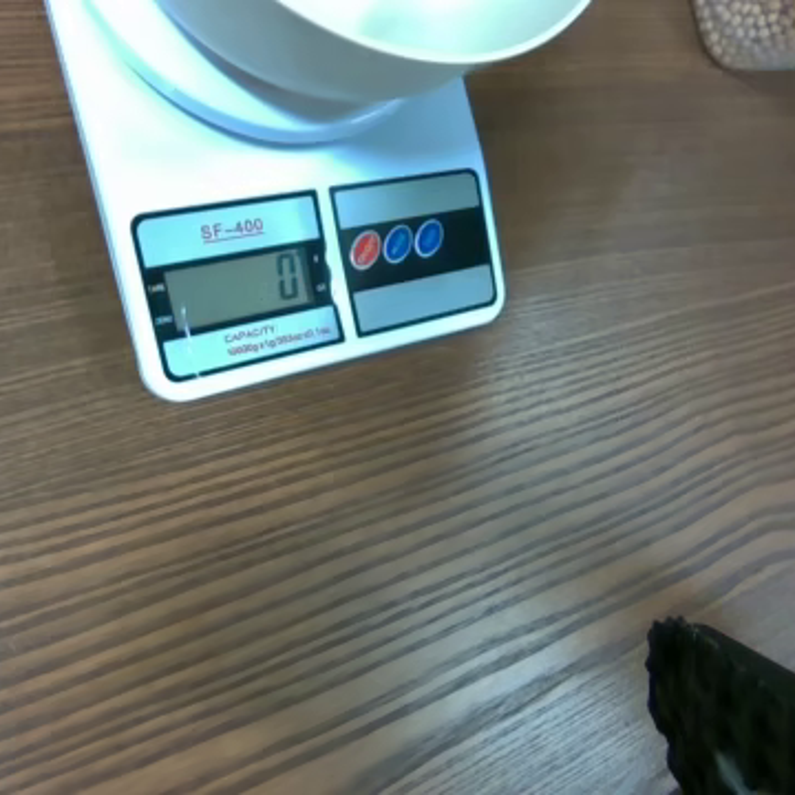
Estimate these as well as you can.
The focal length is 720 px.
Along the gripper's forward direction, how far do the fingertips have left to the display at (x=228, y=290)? 16.3 centimetres ahead.
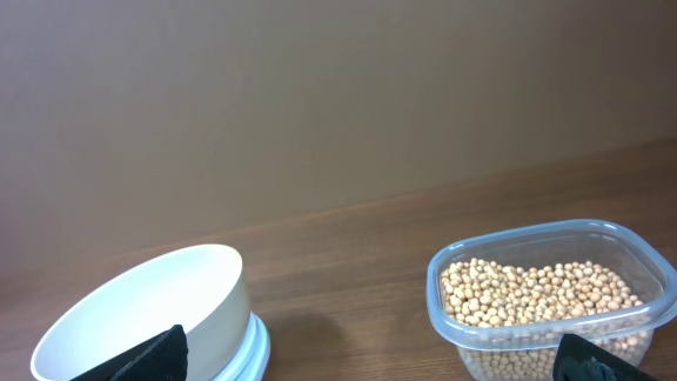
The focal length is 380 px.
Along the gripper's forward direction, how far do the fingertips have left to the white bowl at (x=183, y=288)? 25.1 centimetres ahead.
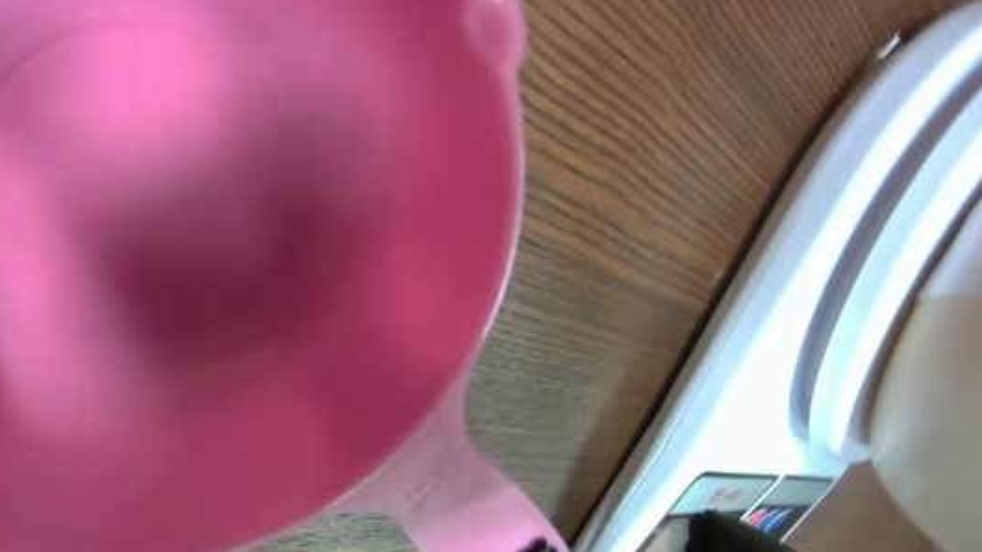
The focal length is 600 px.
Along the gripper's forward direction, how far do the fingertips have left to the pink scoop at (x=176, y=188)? 1.2 centimetres ahead.
